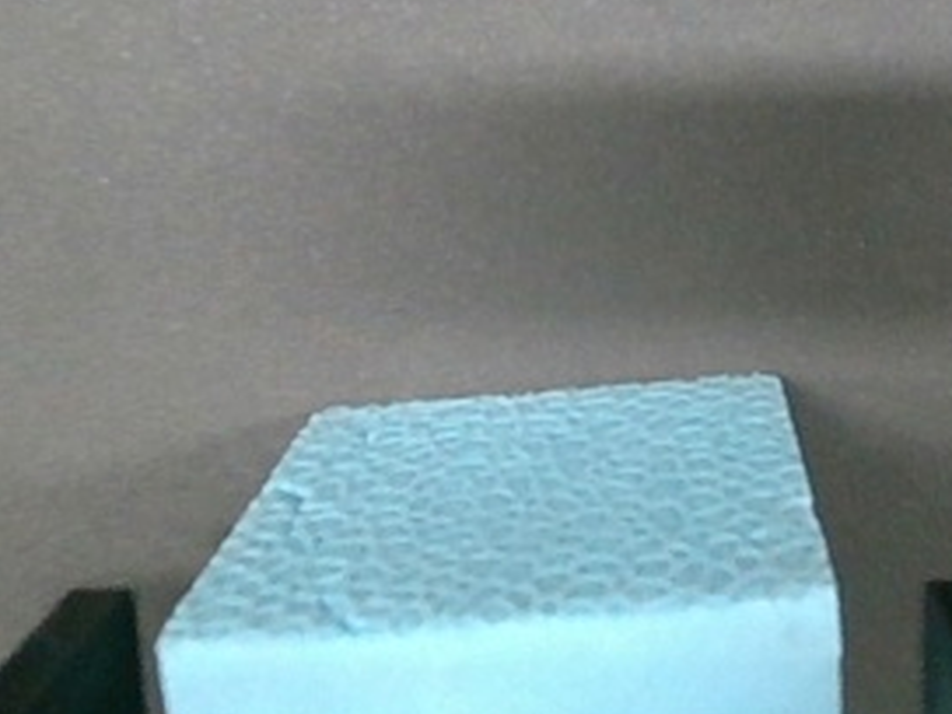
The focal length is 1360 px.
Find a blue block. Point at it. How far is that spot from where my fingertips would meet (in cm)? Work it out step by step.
Where the fingertips would meet: at (538, 675), depth ≈ 16.4 cm
Blue block: at (498, 670), depth ≈ 10.9 cm
Ahead = object depth - fingertip depth = 10.9 - 16.4 = -5.5 cm
Right of the fingertips ≈ 0.0 cm
Down from the fingertips ≈ -2.1 cm
Distance = √(ahead² + right² + down²) = √((-5.5)² + 0.0² + (-2.1)²) = 5.9 cm
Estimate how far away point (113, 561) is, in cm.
16.9
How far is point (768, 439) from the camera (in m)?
0.14
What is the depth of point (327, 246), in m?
0.16
